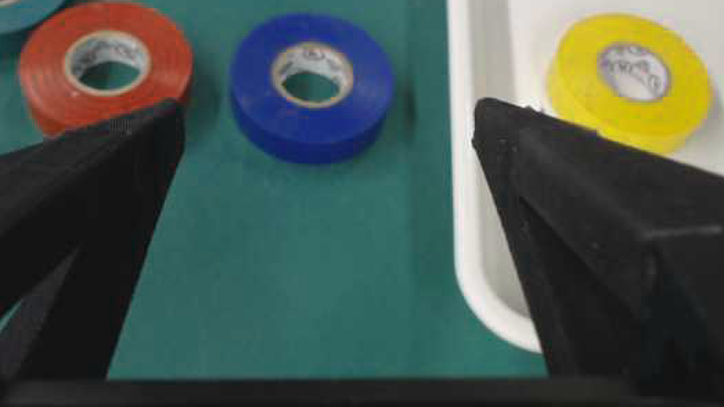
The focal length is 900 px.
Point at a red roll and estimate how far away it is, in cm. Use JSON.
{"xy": [90, 33], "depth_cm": 40.0}
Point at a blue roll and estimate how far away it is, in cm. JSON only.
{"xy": [299, 130], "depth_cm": 38.3}
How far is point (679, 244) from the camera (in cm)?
8.4
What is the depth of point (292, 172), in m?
0.39
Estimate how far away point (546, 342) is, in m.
0.12
